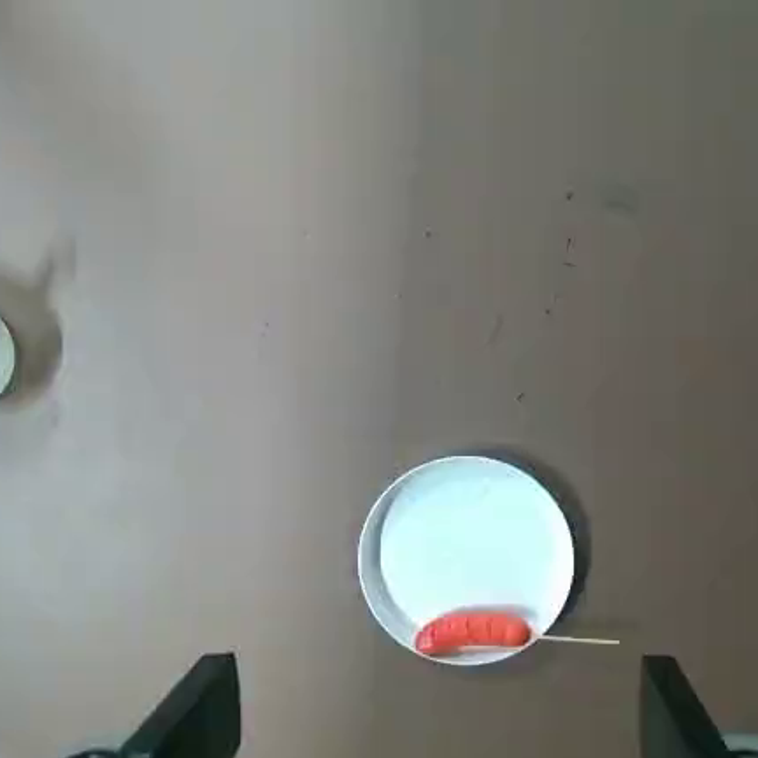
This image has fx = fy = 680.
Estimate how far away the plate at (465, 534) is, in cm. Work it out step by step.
Physical span ≈ 18.4 cm
Edge pixels: (358, 561), (572, 561)
Span in the image = 572 - 358 = 214 px
Distance = focal length · physical span / span in the image = 680 · 18.4 / 214 = 58.5 cm
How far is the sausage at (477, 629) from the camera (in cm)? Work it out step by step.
Physical span ≈ 9.6 cm
Edge pixels: (415, 636), (527, 624)
Span in the image = √((527 - 415)² + (636 - 624)²) = 113 px
Distance = focal length · physical span / span in the image = 680 · 9.6 / 113 = 57.8 cm
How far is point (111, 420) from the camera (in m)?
0.585
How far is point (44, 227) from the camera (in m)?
0.568
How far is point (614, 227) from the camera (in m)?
0.568
